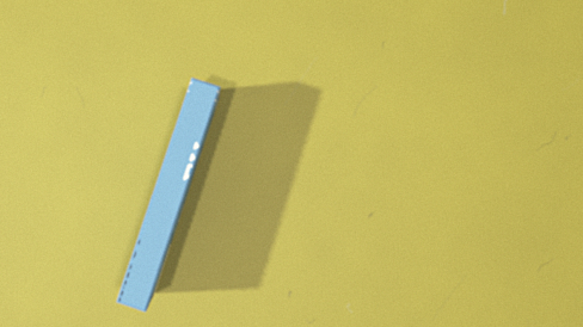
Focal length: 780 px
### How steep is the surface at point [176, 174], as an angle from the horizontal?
~0°

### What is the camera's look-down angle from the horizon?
~84°

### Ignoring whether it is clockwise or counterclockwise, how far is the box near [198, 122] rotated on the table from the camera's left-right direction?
~72°

